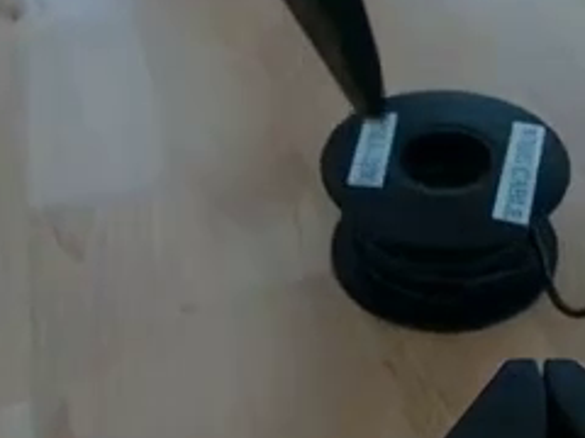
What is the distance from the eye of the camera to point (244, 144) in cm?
28.5

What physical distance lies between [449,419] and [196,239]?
0.099 m

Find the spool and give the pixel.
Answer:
(447, 200)

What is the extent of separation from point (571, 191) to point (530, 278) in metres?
0.053

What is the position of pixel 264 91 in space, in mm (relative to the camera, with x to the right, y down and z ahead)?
(-9, -47, 308)

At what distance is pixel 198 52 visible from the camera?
0.334m

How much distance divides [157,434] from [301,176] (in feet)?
0.330

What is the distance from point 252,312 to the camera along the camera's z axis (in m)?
0.225

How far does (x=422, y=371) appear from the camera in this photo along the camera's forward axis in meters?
0.203

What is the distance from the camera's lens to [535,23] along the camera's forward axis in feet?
1.078

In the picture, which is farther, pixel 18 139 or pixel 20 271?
pixel 18 139

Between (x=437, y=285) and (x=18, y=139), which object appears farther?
(x=18, y=139)

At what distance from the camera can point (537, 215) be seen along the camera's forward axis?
194 millimetres

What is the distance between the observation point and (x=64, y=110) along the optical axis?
31.1 centimetres

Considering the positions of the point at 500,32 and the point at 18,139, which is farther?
the point at 500,32

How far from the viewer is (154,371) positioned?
21.5 cm

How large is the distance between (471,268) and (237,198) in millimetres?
90

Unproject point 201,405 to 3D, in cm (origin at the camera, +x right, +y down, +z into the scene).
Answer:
(-2.1, 4.6, 20.4)
